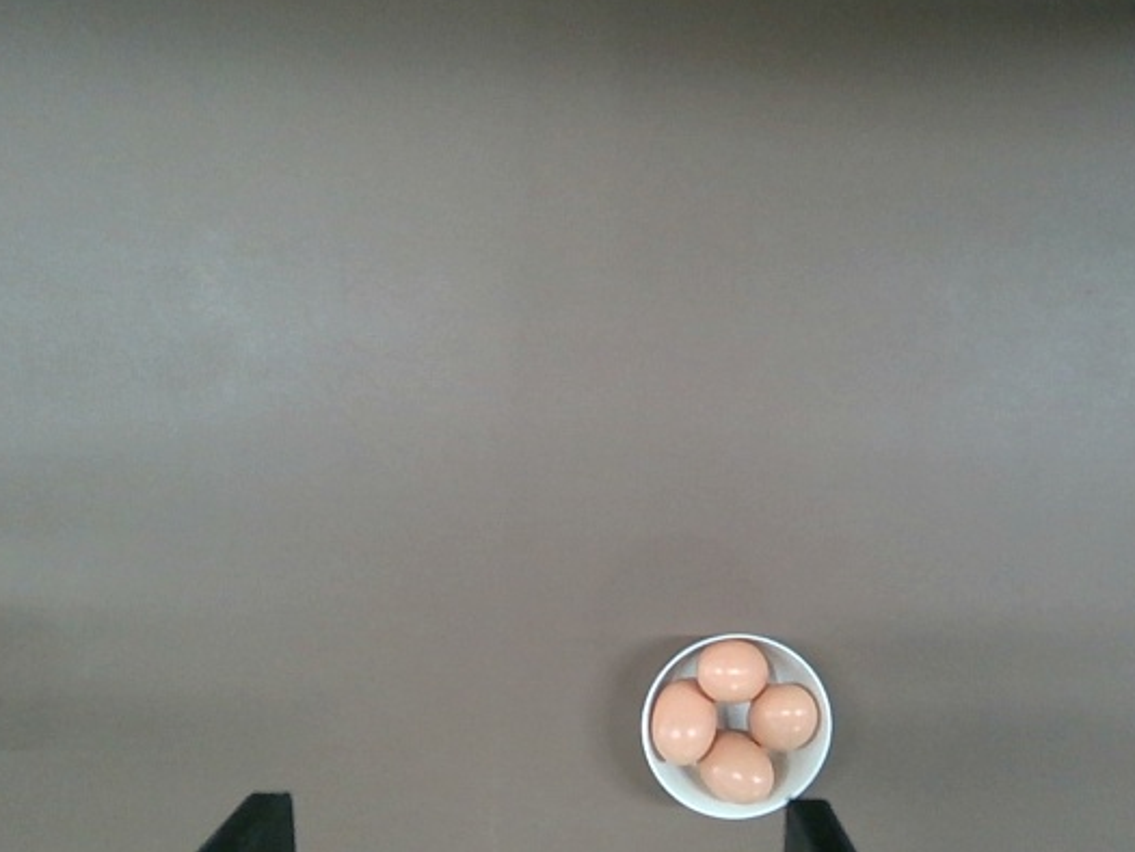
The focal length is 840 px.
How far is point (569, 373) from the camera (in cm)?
54.9
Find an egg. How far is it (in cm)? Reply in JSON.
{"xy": [738, 773], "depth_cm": 52.1}
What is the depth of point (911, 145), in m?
0.54
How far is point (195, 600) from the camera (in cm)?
56.2
